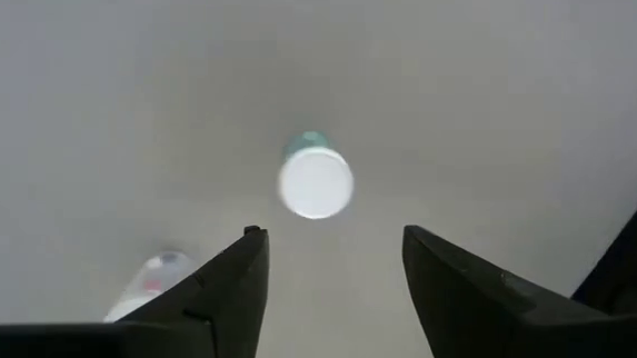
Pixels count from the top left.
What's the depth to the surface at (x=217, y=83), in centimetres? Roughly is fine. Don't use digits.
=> Eighteen centimetres.
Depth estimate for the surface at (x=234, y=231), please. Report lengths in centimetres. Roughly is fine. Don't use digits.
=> Twenty centimetres.
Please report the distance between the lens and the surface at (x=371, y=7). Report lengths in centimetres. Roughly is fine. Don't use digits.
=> Seventeen centimetres.
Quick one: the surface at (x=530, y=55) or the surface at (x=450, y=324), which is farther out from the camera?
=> The surface at (x=530, y=55).
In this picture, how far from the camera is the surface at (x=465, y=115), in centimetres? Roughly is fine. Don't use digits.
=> Nineteen centimetres.
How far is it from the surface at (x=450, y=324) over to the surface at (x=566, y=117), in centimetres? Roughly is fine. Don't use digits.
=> Sixteen centimetres.
